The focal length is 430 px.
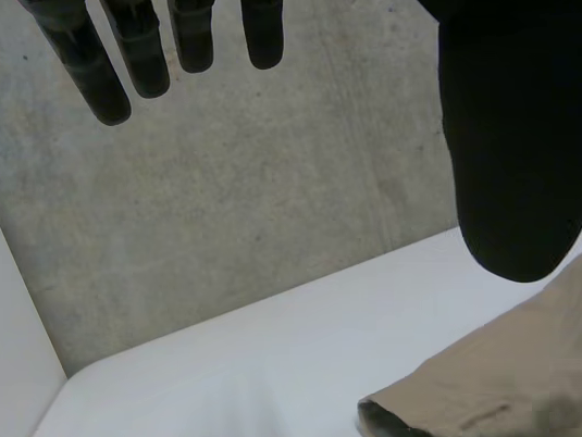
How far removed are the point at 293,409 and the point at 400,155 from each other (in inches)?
18.00

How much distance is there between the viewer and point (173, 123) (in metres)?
0.644

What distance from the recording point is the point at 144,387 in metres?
0.549

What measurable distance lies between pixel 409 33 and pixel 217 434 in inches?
25.25

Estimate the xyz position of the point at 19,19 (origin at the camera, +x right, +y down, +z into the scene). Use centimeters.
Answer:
(-39.1, -28.7, 58.3)

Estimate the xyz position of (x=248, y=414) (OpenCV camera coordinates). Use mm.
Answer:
(-43, 197, 432)

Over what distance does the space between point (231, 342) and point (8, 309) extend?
1.014 feet

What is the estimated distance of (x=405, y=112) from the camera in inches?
28.07

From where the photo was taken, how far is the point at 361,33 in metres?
0.680

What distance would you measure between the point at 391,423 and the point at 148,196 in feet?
1.551

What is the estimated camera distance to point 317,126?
688 millimetres

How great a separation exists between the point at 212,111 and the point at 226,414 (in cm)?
42.8

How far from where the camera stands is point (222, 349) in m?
0.588

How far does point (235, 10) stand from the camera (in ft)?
2.090

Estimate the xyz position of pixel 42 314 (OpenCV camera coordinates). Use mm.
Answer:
(-386, 150, 648)

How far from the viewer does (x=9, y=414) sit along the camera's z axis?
493 millimetres

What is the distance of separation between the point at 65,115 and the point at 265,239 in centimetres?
35.9

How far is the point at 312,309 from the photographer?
0.628m
